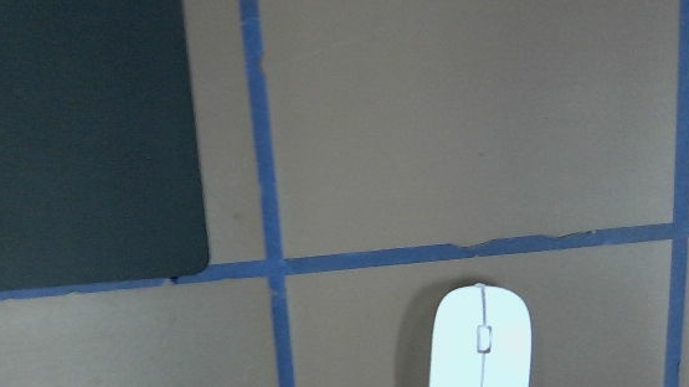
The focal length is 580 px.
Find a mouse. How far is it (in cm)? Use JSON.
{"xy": [479, 370], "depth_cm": 33.0}
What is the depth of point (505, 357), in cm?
32.8
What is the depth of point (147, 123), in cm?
31.2
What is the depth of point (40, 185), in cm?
31.5
